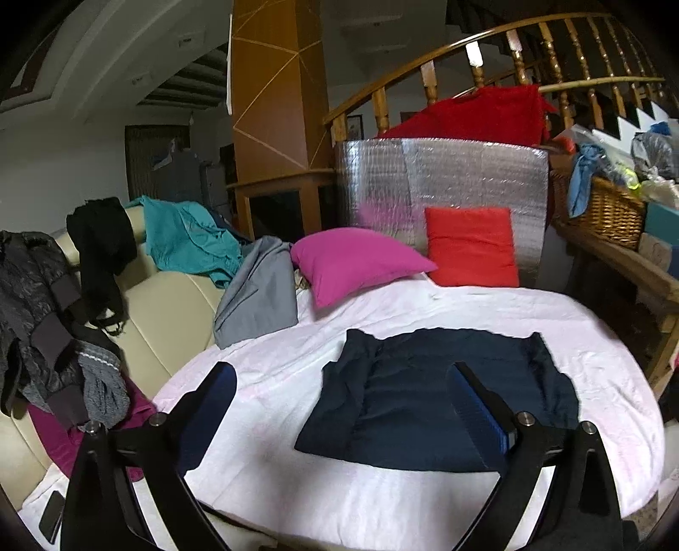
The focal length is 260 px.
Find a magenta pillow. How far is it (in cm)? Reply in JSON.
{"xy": [340, 261], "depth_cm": 74.5}
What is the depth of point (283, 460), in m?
0.36
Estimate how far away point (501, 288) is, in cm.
84.1
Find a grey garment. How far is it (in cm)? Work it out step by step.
Pixel: (258, 304)
Endpoints: (223, 294), (294, 286)
Span in the image = sqrt((294 - 223)^2 + (294 - 286)^2) = 71 px
Actual span ≈ 22.8 cm
Depth = focal length * actual span / span in the image = 260 * 22.8 / 71 = 83.5 cm
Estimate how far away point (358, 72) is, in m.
3.17
